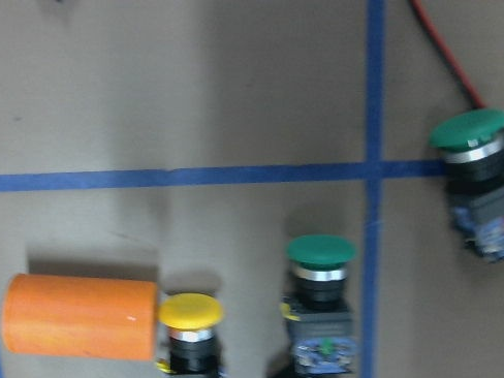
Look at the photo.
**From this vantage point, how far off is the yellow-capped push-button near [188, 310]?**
approximately 10.8 inches

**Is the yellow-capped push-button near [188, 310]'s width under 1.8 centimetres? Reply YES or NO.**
NO

